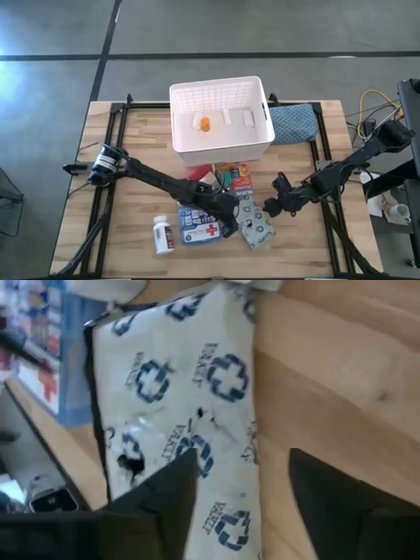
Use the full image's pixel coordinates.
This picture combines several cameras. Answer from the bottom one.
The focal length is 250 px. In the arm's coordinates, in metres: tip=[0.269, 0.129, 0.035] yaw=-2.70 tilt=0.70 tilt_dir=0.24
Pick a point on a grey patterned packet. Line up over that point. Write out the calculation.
Grey patterned packet: at (187, 413)
Going straight down, the gripper lands at: (296, 437)
Gap right in the picture ≈ -0.042 m
Gap up in the picture ≈ 0.016 m
Picture right, in the arm's axes = (cos(yaw), sin(yaw)) = (cos(-2.70), sin(-2.70)) = (-0.904, -0.427)
Picture up, in the arm's axes = (-sin(yaw), cos(yaw)) = (0.427, -0.904)
Move = gap right · picture right + gap up · picture up = -0.042 · (-0.904, -0.427) + 0.016 · (0.427, -0.904) = (0.045, 0.003) m
New position = tip + move = (0.269, 0.129) + (0.045, 0.003) = (0.314, 0.132) m
Distance to move = √(0.045² + 0.003²) = 0.045 m
Lined up already (within 0.02 m)? 0.045 ≥ 0.02, so no
